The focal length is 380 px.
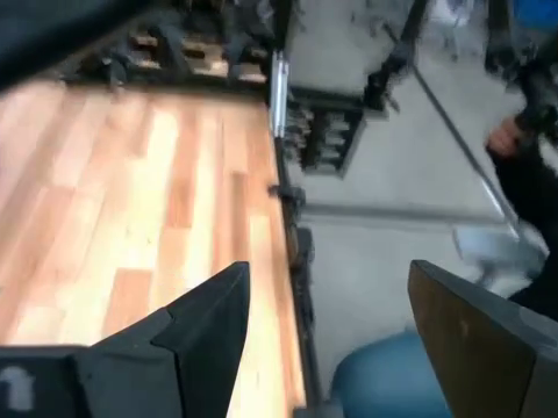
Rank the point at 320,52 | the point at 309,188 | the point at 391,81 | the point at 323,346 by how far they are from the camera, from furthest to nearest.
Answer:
1. the point at 320,52
2. the point at 309,188
3. the point at 323,346
4. the point at 391,81

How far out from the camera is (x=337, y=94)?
901mm

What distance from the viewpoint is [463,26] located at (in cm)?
388.3

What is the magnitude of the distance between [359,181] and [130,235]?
1.65 m

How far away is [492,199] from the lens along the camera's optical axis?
2182 mm

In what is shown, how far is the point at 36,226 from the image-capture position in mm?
528

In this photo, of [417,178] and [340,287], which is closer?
[340,287]

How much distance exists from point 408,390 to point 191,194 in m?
0.44

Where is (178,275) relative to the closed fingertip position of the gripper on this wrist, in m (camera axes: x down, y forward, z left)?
(0.070, 0.405, 0.150)

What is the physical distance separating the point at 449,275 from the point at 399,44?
0.79 metres

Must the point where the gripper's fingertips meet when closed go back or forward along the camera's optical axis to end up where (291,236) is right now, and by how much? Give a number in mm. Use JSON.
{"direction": "forward", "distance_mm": 436}

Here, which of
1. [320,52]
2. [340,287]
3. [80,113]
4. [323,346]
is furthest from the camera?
[320,52]

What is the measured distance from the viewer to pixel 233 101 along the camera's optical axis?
32.91 inches

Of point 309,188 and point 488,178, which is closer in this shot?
point 309,188

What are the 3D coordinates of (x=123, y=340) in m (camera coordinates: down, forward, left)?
(0.022, 0.064, 0.026)

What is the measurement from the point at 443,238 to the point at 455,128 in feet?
3.96

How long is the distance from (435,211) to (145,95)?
1.67m

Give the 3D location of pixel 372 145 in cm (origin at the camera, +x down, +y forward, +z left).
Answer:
(-39.5, 232.2, -58.6)

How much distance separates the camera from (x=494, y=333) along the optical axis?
64 mm

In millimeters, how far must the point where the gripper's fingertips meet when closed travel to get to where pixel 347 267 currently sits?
1559

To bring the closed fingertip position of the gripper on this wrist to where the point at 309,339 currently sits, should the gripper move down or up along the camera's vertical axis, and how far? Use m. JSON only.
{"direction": "down", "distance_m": 0.149}

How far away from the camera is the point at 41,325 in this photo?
43.9cm

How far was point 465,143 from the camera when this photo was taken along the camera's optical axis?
2.58 metres

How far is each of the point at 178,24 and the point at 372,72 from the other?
49.6 cm

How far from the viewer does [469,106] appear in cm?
299.6

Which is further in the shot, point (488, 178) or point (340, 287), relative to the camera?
point (488, 178)

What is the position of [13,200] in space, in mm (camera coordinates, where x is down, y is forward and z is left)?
(-12, 552, 377)
